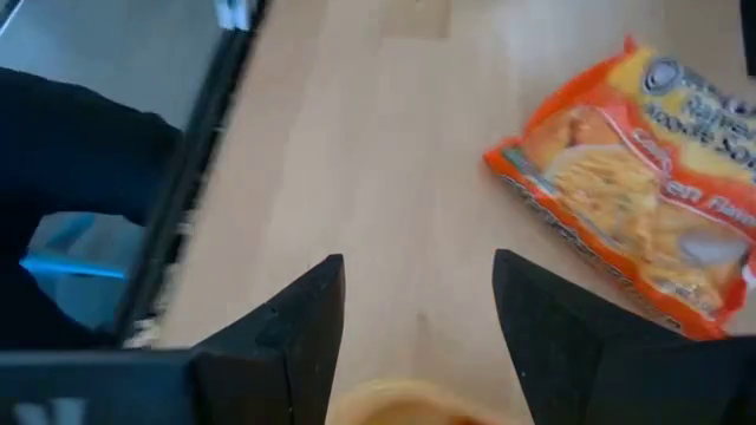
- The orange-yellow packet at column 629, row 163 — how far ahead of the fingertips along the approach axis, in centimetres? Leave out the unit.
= 8.7
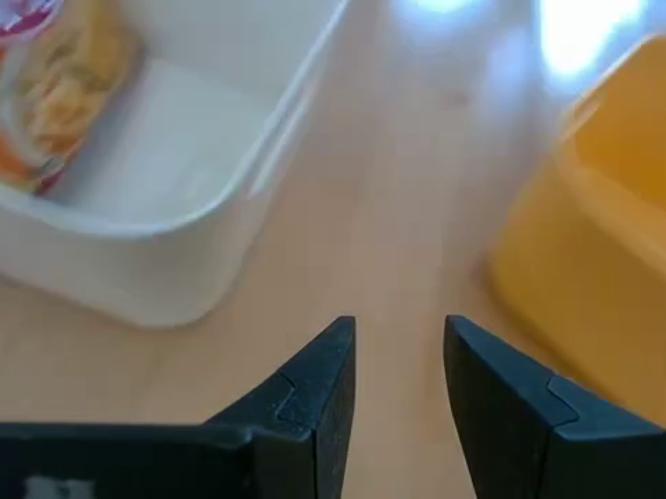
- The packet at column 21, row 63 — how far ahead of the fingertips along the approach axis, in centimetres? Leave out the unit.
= 5.6
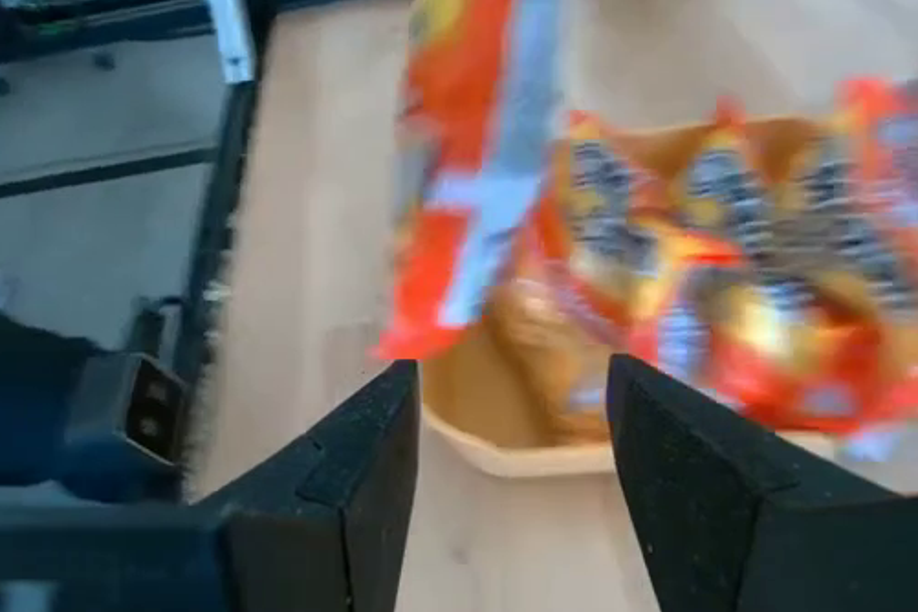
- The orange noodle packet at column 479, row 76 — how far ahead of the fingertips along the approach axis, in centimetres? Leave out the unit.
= 6.7
